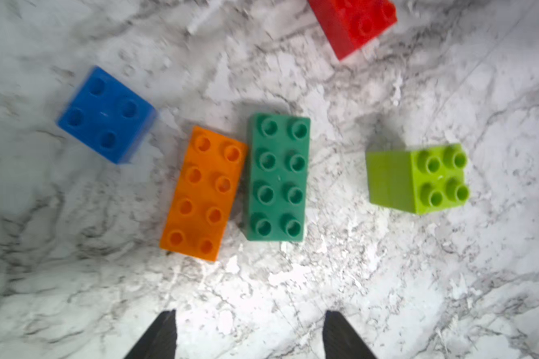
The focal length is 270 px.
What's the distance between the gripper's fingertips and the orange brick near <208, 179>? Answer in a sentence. Distance is 6.8 cm.
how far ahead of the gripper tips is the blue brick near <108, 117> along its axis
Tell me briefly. Roughly 5.7 cm.
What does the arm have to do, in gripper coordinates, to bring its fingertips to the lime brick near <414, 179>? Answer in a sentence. Shift 8.4 cm to the right, 2.2 cm up and 5.8 cm forward.
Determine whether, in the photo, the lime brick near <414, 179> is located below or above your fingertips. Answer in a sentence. In the photo, the lime brick near <414, 179> is above the fingertips.
